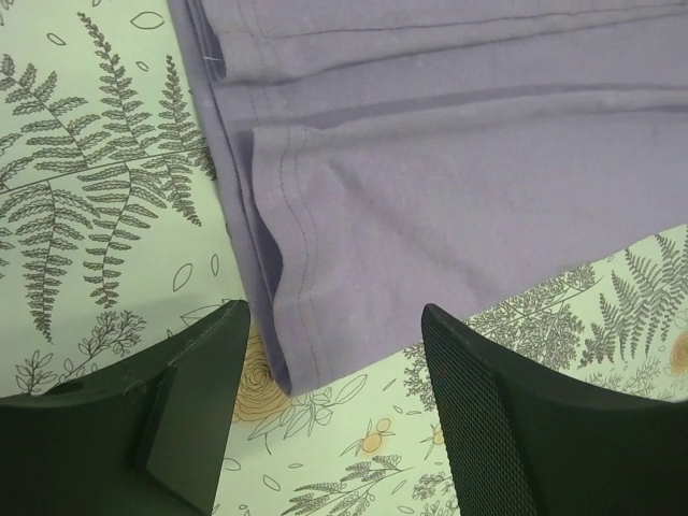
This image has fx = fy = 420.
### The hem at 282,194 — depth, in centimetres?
Roughly 16.9cm

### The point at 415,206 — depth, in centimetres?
Roughly 20.6cm

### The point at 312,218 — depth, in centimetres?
Roughly 18.2cm

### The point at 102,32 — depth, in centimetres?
Roughly 14.0cm

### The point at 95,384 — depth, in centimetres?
Roughly 7.6cm

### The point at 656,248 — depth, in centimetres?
Roughly 30.3cm

